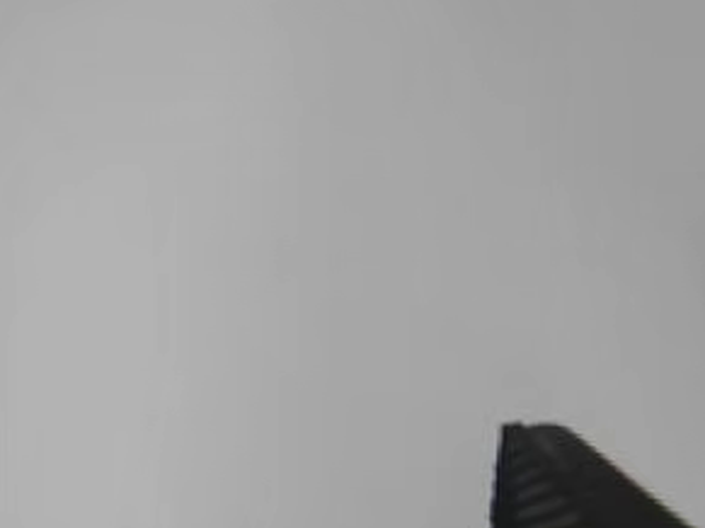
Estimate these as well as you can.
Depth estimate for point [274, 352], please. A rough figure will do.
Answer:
0.41 metres
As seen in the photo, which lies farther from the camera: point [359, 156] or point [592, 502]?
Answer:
point [359, 156]
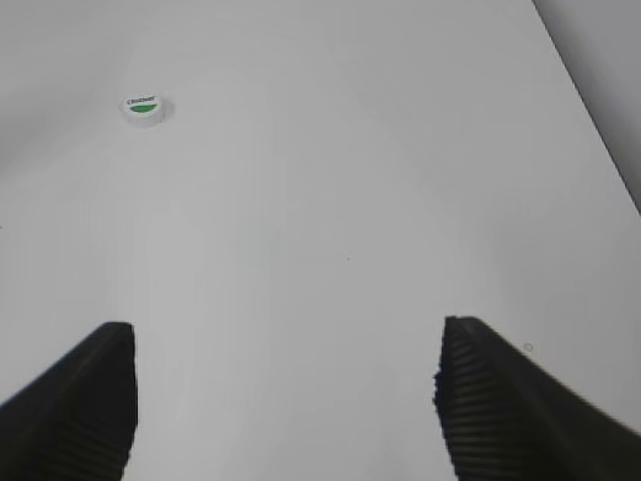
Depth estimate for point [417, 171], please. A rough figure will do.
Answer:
0.49 metres
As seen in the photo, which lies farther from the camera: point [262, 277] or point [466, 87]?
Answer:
point [466, 87]
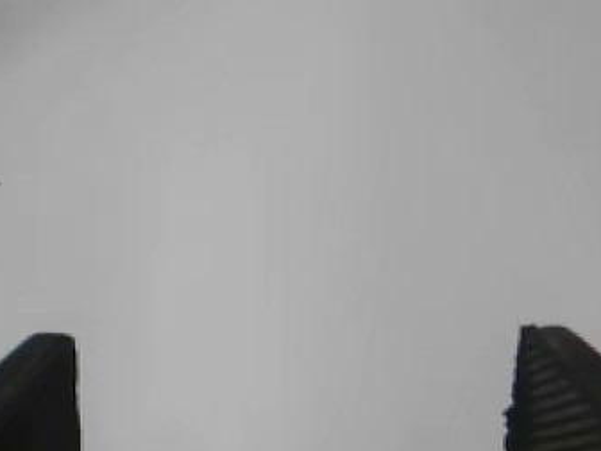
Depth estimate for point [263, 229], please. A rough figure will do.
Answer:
0.43 metres
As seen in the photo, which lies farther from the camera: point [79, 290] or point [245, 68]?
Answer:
point [245, 68]
